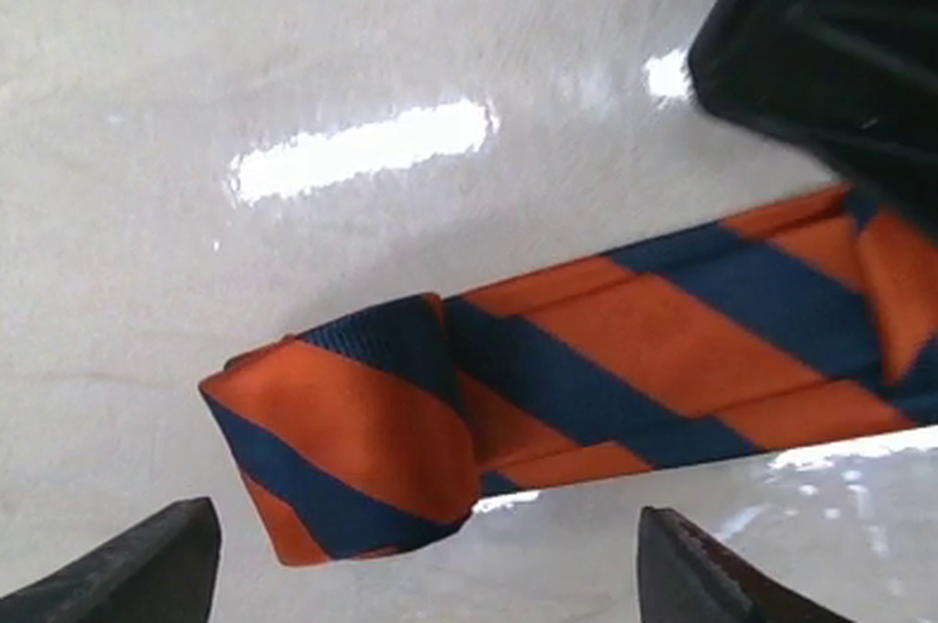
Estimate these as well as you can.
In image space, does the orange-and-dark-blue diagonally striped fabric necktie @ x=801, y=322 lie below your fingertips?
no

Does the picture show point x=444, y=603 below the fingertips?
yes

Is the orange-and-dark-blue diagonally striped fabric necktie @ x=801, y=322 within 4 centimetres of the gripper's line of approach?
no

